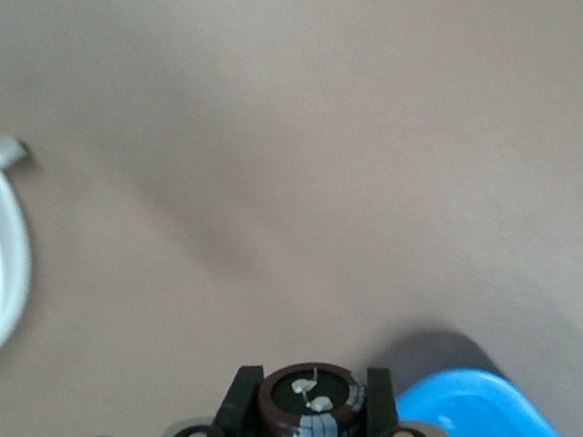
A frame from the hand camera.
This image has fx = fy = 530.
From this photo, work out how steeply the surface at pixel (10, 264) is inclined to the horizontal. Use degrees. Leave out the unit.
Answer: 85
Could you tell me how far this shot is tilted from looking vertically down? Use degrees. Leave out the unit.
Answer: 13
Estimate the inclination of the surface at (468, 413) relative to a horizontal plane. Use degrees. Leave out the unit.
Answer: 3
